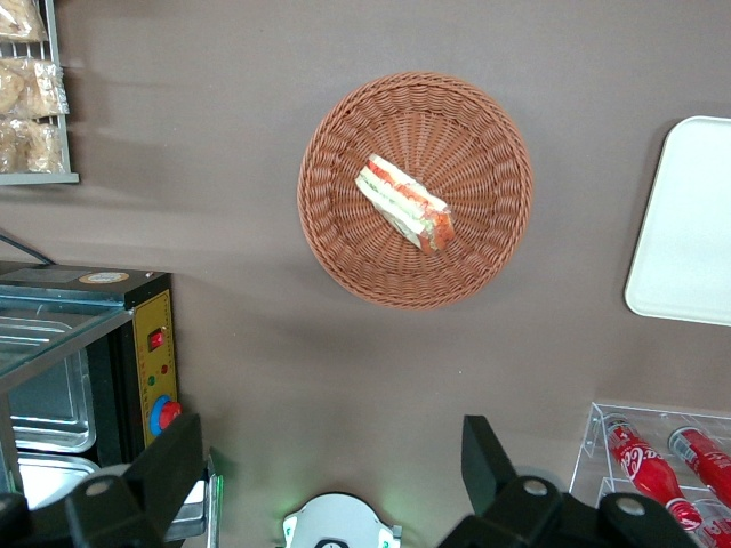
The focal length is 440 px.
* **sensor-to-spot at <307, 112> distance:** 58.7 cm
* **the spot at <103, 70> z-depth:** 59.4 cm
* **farthest of the spot at <643, 235> and the spot at <458, 509>:** the spot at <458, 509>
* **the spot at <122, 129> z-depth:** 61.2 cm
* **the spot at <107, 233> depth (from camera):** 65.3 cm
